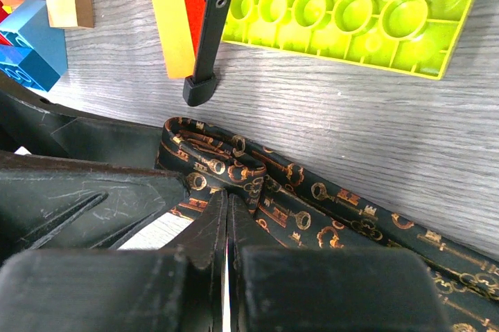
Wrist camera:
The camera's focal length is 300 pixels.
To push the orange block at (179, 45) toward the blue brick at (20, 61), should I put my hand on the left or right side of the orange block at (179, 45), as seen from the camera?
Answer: right
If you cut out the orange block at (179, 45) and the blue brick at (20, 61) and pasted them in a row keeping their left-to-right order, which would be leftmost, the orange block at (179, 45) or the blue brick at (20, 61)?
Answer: the blue brick
